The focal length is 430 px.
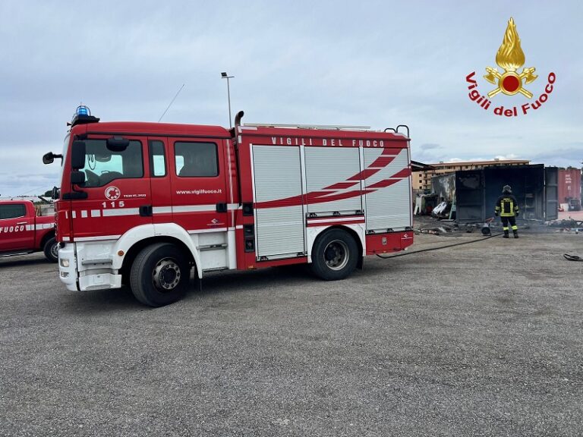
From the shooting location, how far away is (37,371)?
395cm

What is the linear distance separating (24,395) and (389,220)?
643cm

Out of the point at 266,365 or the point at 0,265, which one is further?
the point at 0,265

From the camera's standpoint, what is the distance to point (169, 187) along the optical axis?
6297 mm

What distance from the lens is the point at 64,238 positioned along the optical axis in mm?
5758

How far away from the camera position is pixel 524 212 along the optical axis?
58.0 feet

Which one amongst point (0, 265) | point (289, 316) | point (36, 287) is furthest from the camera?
point (0, 265)

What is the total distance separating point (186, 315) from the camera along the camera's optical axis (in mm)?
5688

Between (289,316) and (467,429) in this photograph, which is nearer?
(467,429)

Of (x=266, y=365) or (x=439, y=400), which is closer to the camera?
(x=439, y=400)

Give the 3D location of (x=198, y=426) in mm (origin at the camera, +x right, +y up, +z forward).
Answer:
(-634, -1421, 2928)

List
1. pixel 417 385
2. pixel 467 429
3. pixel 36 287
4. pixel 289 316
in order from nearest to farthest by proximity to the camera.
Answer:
1. pixel 467 429
2. pixel 417 385
3. pixel 289 316
4. pixel 36 287

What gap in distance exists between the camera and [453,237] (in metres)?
14.8

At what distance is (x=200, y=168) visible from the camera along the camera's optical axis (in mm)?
6590

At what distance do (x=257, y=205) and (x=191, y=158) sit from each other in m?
1.28

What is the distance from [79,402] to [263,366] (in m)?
1.50

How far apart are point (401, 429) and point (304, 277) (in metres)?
5.45

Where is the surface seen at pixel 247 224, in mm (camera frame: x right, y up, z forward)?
(-702, -104, 6910)

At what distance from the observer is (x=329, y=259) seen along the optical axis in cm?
784

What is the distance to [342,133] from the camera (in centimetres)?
780

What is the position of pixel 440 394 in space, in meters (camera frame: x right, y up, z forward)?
(1.14, -1.35, 3.29)

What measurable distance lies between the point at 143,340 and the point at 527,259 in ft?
27.5

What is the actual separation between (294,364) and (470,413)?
1524 millimetres
